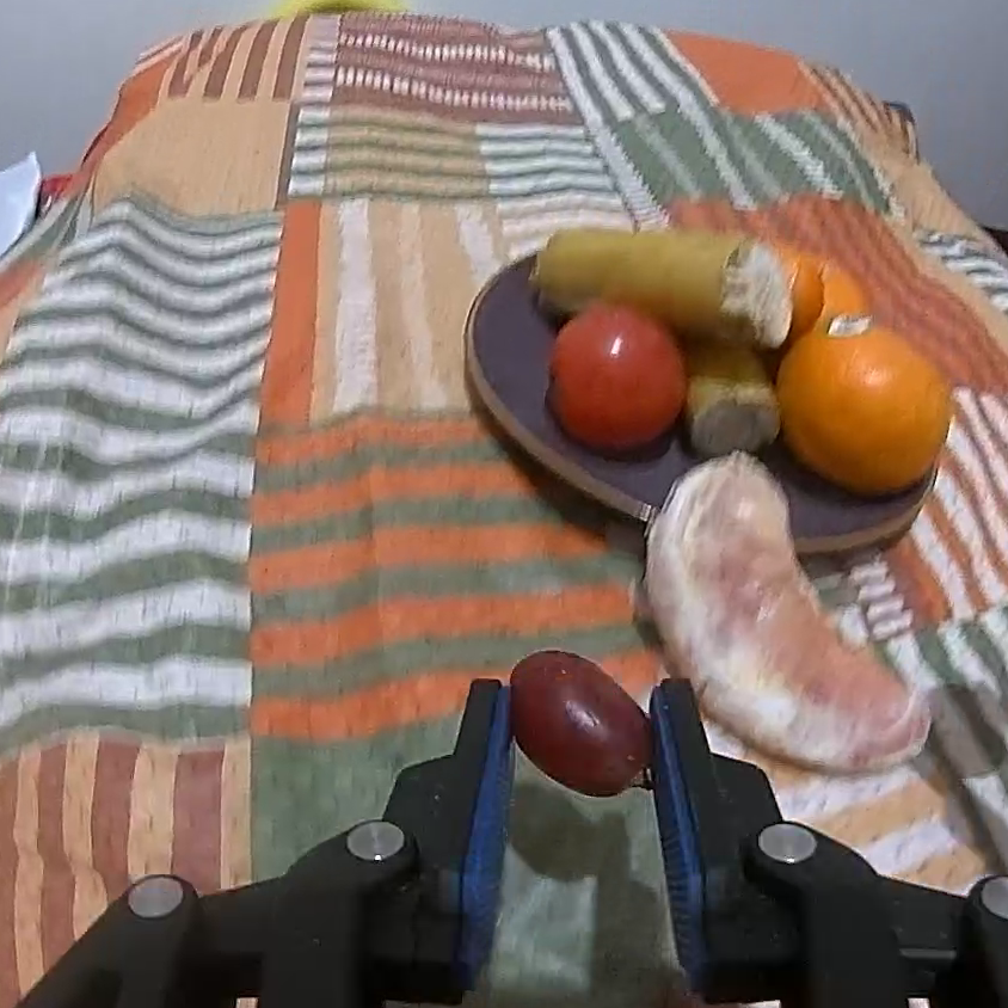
The estimated width of the small dark red fruit at column 620, row 385 is forty-six millimetres.
From the lens, the small dark red fruit at column 620, row 385 is about two hundred thirty-four millimetres away.
From the viewpoint of this photo, the striped patchwork quilt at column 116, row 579 is one hundred ninety-four millimetres away.
From the viewpoint of this photo, the dark purple plate is two hundred seventy-four millimetres away.
